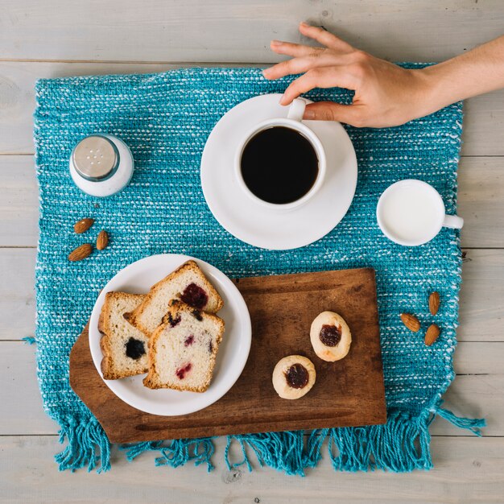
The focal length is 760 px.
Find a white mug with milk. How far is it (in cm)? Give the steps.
Location: (413, 212)
Edge pixels: (378, 206), (463, 222)
Size in pixels = sqrt((463 - 378)**2 + (222 - 206)**2) = 86 px
Actual size ~ 8.4 cm
Distance = focal length * actual size / size in pixels = 760 * 8.4 / 86 = 74.2 cm
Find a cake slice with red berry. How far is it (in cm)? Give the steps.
Location: (183, 349)
Edge pixels: (169, 388), (199, 310)
Size in pixels = sqrt((199 - 169)**2 + (388 - 310)**2) = 84 px
Actual size ~ 7.8 cm
Distance = focal length * actual size / size in pixels = 760 * 7.8 / 84 = 70.6 cm
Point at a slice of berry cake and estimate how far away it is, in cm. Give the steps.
Location: (176, 290)
Edge pixels: (130, 319), (208, 282)
Size in pixels = sqrt((208 - 130)**2 + (319 - 282)**2) = 86 px
Actual size ~ 8.2 cm
Distance = focal length * actual size / size in pixels = 760 * 8.2 / 86 = 72.5 cm
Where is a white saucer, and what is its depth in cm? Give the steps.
Location: (226, 349)
Edge pixels: (152, 255), (200, 408)
Size in pixels = sqrt((200 - 152)**2 + (408 - 255)**2) = 160 px
Actual size ~ 15.2 cm
Distance = focal length * actual size / size in pixels = 760 * 15.2 / 160 = 72.2 cm
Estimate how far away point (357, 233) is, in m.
0.76
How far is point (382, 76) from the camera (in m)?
0.69
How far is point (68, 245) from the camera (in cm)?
75.9
